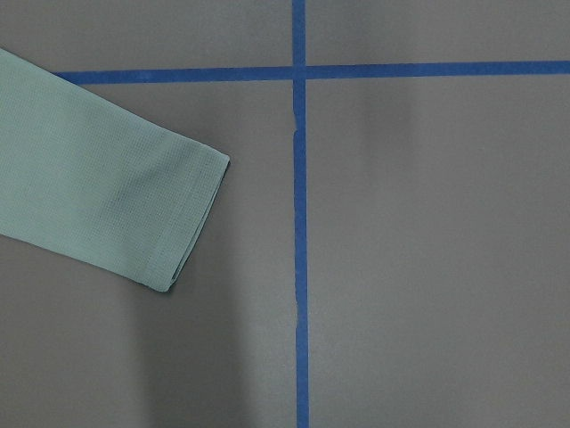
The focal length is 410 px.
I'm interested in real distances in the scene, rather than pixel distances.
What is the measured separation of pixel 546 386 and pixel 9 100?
0.499m

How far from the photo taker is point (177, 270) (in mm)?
339

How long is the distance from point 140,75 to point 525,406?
41.9cm

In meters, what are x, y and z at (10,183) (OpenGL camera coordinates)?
(-0.223, 0.024, -0.332)

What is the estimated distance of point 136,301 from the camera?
341mm

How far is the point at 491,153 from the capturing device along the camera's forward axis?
0.329 meters

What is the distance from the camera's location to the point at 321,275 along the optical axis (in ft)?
1.112

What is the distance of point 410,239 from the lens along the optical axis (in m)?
0.336

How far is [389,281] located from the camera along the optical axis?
1.113ft

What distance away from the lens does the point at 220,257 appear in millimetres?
338

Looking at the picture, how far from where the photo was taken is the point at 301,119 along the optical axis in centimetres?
32.7

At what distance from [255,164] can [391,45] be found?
14.1cm

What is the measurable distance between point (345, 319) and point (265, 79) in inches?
8.05

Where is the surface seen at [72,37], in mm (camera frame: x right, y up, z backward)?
(-167, 137, -321)

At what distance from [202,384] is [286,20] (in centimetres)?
30.4

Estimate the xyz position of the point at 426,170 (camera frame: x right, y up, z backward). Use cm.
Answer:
(11.2, 3.4, -33.1)

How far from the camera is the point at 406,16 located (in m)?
0.318

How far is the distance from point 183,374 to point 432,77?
12.43 inches
